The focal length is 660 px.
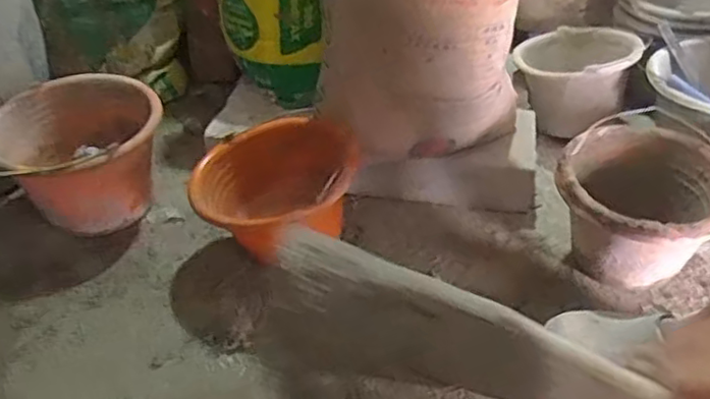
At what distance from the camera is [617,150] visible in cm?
106.4

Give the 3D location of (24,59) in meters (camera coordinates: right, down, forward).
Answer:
(-0.567, -0.240, 1.127)

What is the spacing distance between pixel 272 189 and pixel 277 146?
3.48 inches

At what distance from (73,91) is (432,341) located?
102.7cm

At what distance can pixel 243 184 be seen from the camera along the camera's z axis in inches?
44.05

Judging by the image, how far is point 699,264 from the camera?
3.409 ft

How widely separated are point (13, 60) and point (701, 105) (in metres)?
1.161

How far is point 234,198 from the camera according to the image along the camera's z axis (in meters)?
1.122

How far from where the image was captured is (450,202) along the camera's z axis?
118.0 centimetres

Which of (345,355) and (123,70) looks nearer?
(345,355)

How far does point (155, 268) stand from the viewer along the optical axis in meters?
1.078

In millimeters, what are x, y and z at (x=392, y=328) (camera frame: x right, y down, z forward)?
(18, 61, 313)

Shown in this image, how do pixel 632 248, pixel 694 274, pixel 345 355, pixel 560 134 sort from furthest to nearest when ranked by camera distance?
pixel 560 134 > pixel 694 274 > pixel 632 248 > pixel 345 355

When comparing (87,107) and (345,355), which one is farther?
(87,107)

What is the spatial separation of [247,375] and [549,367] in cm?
64.1

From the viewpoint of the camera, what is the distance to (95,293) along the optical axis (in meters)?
1.030

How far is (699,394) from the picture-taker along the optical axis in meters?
0.315

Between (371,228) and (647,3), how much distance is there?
0.769m

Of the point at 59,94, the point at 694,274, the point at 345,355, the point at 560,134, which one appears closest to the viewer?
the point at 345,355

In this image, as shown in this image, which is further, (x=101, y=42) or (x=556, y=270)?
(x=101, y=42)

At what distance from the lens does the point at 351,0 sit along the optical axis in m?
0.957

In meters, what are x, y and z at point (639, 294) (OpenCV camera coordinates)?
(0.434, 0.145, 1.008)

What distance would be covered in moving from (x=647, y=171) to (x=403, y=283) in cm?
84.1
